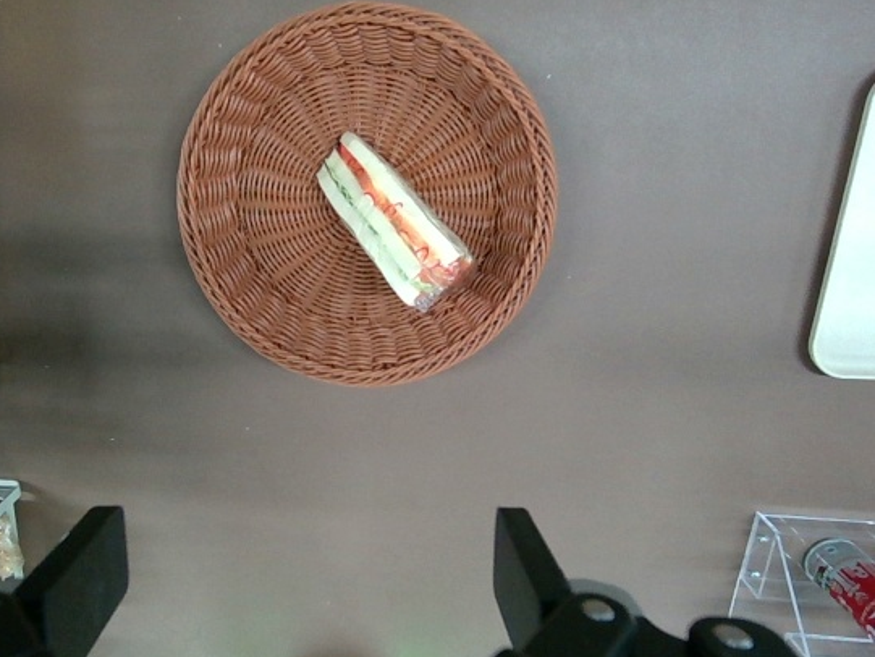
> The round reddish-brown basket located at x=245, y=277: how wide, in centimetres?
Around 29 cm across.
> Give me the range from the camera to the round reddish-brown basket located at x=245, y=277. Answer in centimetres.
Maybe 53 cm.
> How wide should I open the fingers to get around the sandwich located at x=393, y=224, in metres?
I'd say 0.05 m.
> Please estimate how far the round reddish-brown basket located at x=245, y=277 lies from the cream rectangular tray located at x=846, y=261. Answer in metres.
Roughly 0.51 m.
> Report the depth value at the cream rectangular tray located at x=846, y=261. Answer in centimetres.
Roughly 52 cm from the viewpoint.
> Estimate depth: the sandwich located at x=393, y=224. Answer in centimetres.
It's roughly 45 cm from the lens.
